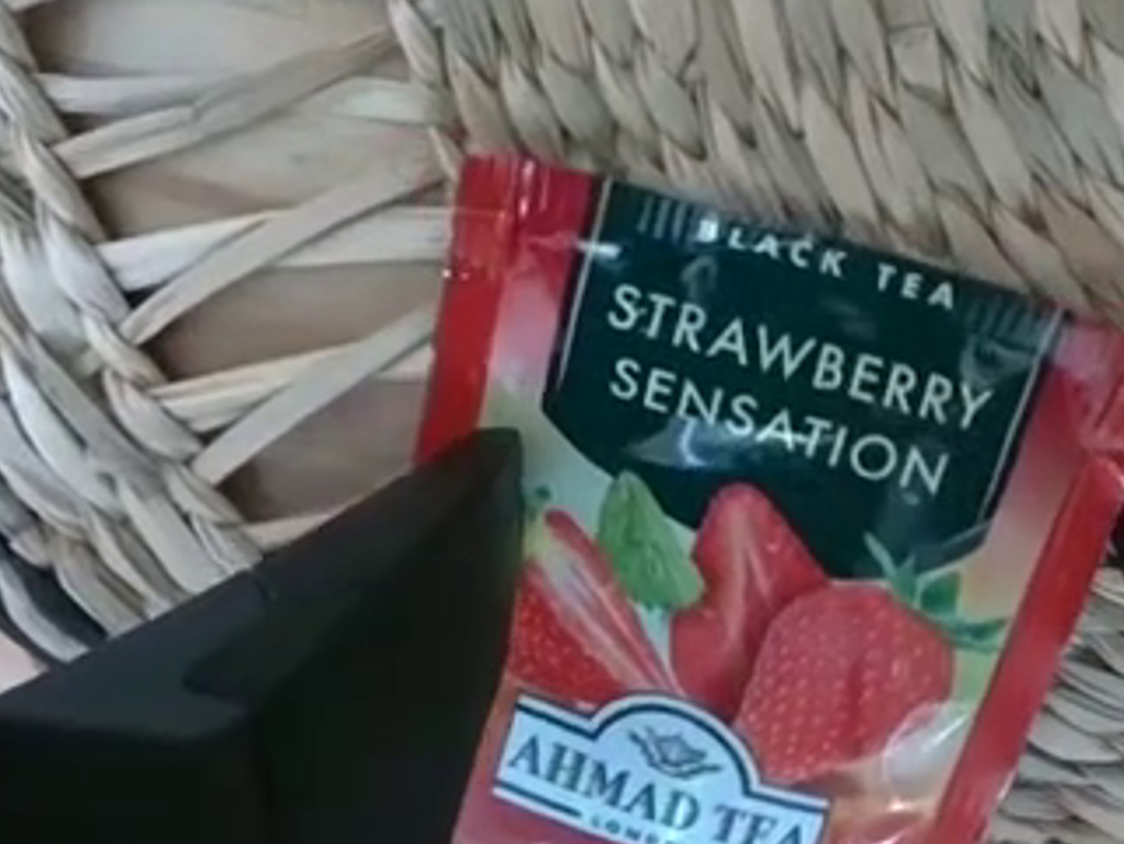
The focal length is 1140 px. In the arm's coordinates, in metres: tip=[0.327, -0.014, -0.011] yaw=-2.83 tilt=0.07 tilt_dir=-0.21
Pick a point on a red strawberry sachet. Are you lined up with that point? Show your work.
Red strawberry sachet: at (765, 565)
Going straight down, the gripper lands at: (826, 466)
Error right in the picture ≈ -0.005 m
Error up in the picture ≈ 0.001 m
Picture right, in the arm's axes = (cos(yaw), sin(yaw)) = (cos(-2.83), sin(-2.83)) = (-0.952, -0.307)
Picture up, in the arm's axes = (-sin(yaw), cos(yaw)) = (0.307, -0.952)
Move = error right * picture right + error up * picture up = -0.005 * (-0.952, -0.307) + 0.001 * (0.307, -0.952) = (0.005, 0.001) m
New position = tip + move = (0.327, -0.014) + (0.005, 0.001) = (0.332, -0.013) m
Distance to move = sqrt(0.005^2 + 0.001^2) = 0.005 m
Lined up (within 0.02 m)? 0.005 < 0.02, so yes
